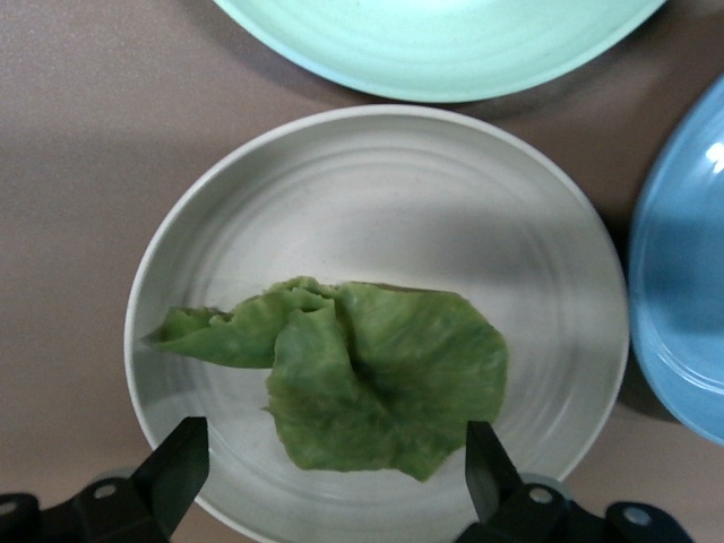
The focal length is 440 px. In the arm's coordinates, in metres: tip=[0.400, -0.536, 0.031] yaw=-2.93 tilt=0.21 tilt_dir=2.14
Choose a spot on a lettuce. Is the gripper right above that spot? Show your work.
Lettuce: at (373, 380)
Spot straight below the gripper: (337, 411)
Gap right in the picture ≈ 0.016 m
Gap up in the picture ≈ 0.012 m
Picture right, in the arm's axes = (cos(yaw), sin(yaw)) = (cos(-2.93), sin(-2.93)) = (-0.978, -0.210)
Picture up, in the arm's axes = (-sin(yaw), cos(yaw)) = (0.210, -0.978)
Move = gap right · picture right + gap up · picture up = 0.016 · (-0.978, -0.210) + 0.012 · (0.210, -0.978) = (-0.013, -0.015) m
Goal = tip + move = (0.400, -0.536) + (-0.013, -0.015) = (0.387, -0.551) m
Distance to move = √((-0.013)² + (-0.015)²) = 0.01985 m
Lined up (within 0.02 m)? 0.01985 < 0.02, so yes
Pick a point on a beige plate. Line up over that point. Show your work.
Beige plate: at (373, 170)
Spot straight below the gripper: (337, 411)
Gap right in the picture ≈ 0.019 m
Gap up in the picture ≈ 0.097 m
Picture right, in the arm's axes = (cos(yaw), sin(yaw)) = (cos(-2.93), sin(-2.93)) = (-0.978, -0.210)
Picture up, in the arm's axes = (-sin(yaw), cos(yaw)) = (0.210, -0.978)
Move = gap right · picture right + gap up · picture up = 0.019 · (-0.978, -0.210) + 0.097 · (0.210, -0.978) = (0.002, -0.099) m
Goal = tip + move = (0.400, -0.536) + (0.002, -0.099) = (0.402, -0.635) m
Distance to move = √(0.002² + (-0.099)²) = 0.099 m
Lined up already (within 0.02 m)? 0.099 ≥ 0.02, so no
